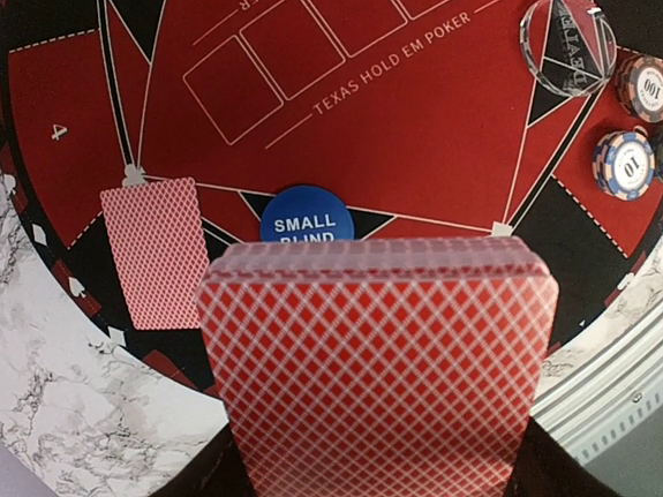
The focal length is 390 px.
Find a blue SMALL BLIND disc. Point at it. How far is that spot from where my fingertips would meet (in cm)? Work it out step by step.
Where the fingertips would meet: at (379, 430), depth: about 9.3 cm
Blue SMALL BLIND disc: at (306, 218), depth: about 19.5 cm
Ahead = object depth - fingertip depth = 19.5 - 9.3 = 10.2 cm
Right of the fingertips: about -3.6 cm
Down from the fingertips: about -5.8 cm
Distance = sqrt(ahead^2 + right^2 + down^2) = sqrt(10.2^2 + (-3.6)^2 + (-5.8)^2) = 12.3 cm
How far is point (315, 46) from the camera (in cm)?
17.6
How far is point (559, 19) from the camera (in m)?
0.175
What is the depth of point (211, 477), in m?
0.062
